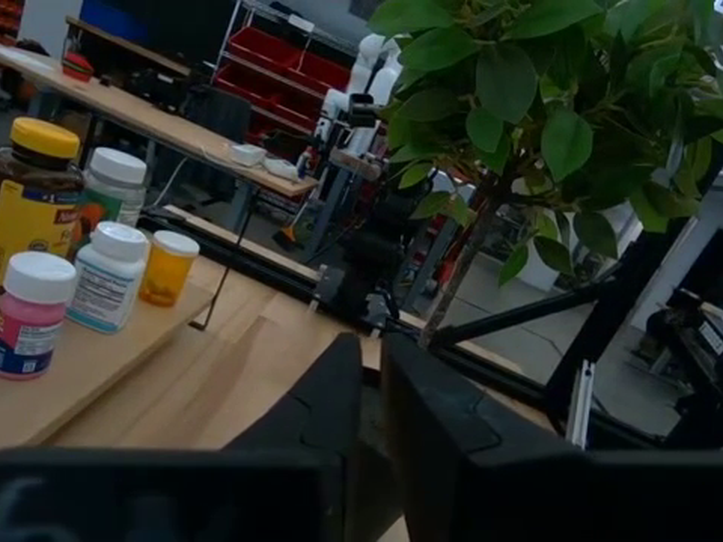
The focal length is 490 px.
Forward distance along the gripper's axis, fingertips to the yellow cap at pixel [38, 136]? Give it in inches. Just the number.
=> 11.2
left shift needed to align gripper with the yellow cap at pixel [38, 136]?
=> Yep.
